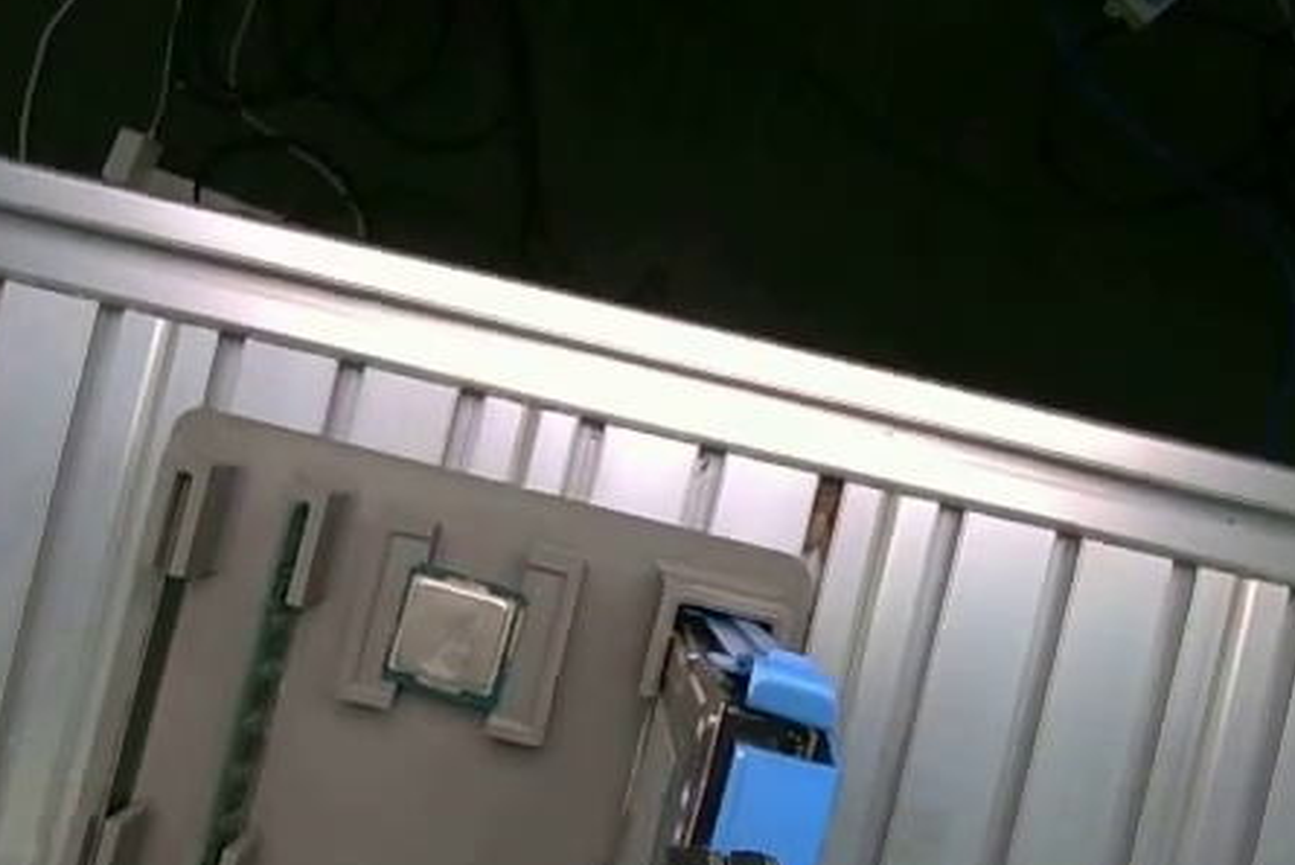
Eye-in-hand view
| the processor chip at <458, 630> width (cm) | 3.4 |
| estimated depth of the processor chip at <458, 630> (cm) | 35.1 |
